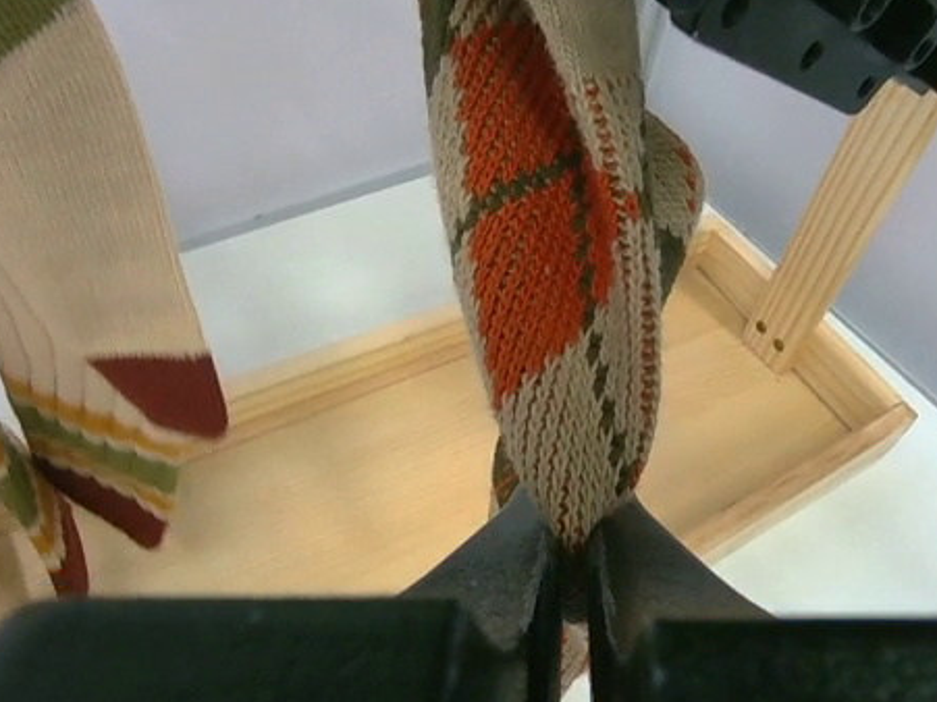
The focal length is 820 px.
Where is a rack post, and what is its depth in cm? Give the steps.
Pixel: (840, 219)
Edges: (809, 204), (869, 240)
Apparent size = sqrt((869 - 809)^2 + (240 - 204)^2) = 70 px
True size ≈ 4.9 cm
Distance = focal length * true size / apparent size = 820 * 4.9 / 70 = 57.4 cm
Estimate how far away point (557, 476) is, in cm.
10.0
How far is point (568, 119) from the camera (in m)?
0.10
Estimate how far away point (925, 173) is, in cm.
66.1
